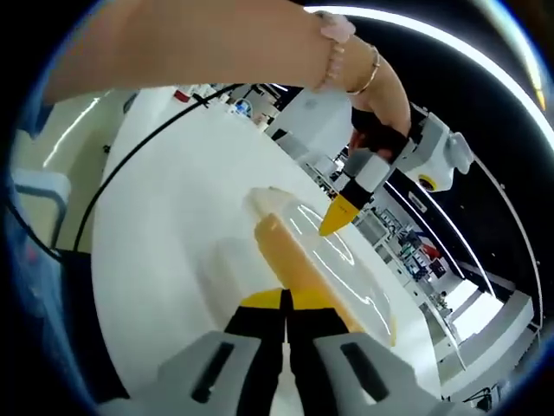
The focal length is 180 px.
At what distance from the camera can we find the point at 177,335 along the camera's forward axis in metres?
0.086

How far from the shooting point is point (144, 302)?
8.5 cm

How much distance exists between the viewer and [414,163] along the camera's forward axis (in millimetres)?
148

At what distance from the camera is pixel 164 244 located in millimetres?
136

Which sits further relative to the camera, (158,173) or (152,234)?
(158,173)

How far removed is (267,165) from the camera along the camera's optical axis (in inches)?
26.07

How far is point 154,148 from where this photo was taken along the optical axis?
8.65 inches

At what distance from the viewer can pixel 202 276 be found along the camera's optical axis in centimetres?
14.5

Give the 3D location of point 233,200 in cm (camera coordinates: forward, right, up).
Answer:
(29.0, -8.7, 1.5)

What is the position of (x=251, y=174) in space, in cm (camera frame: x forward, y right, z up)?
(45.0, -8.9, 8.9)

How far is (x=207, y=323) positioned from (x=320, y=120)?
330.4 centimetres

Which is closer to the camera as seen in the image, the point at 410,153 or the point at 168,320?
the point at 168,320

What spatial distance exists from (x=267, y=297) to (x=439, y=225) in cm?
540.4

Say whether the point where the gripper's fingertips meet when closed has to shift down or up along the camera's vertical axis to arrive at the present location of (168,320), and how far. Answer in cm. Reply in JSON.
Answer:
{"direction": "down", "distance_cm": 2.2}

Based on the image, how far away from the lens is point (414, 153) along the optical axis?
0.140 m

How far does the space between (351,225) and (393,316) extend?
65.3 centimetres

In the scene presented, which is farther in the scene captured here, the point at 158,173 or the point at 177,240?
the point at 158,173

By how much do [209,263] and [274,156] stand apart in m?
0.865

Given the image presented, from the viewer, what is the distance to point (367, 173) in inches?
5.85

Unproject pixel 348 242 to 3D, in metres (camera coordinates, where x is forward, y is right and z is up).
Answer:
(0.635, 0.226, -0.118)

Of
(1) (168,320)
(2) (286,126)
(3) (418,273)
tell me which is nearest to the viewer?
(1) (168,320)

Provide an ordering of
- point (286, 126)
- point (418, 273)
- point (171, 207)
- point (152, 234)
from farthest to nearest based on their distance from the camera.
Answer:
point (286, 126)
point (418, 273)
point (171, 207)
point (152, 234)

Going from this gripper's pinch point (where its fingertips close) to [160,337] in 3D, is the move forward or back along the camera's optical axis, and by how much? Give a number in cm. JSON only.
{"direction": "back", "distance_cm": 5.2}

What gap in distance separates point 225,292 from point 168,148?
25.3 cm

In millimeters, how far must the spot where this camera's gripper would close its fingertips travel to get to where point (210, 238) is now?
116

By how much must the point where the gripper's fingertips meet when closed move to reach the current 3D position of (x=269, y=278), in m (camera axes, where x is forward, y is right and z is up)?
(0.080, -0.032, -0.027)

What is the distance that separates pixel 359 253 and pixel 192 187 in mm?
607
